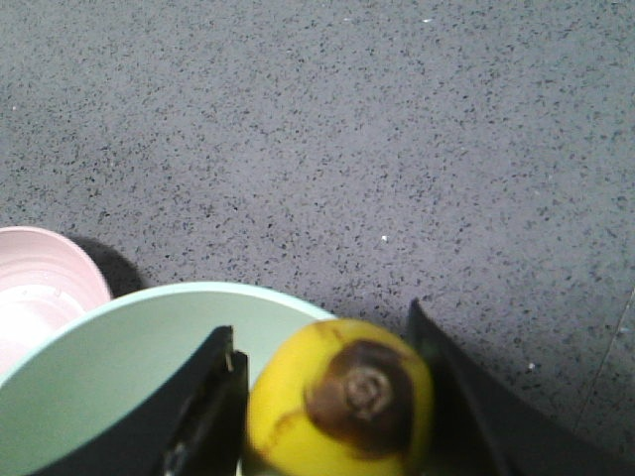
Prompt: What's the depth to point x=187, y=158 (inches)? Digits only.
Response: 12.7

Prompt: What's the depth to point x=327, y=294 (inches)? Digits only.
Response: 10.1

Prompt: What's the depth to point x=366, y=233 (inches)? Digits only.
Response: 10.4

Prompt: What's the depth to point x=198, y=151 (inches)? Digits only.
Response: 12.6

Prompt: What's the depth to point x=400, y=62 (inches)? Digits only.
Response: 12.0

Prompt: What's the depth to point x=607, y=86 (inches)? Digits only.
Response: 10.3

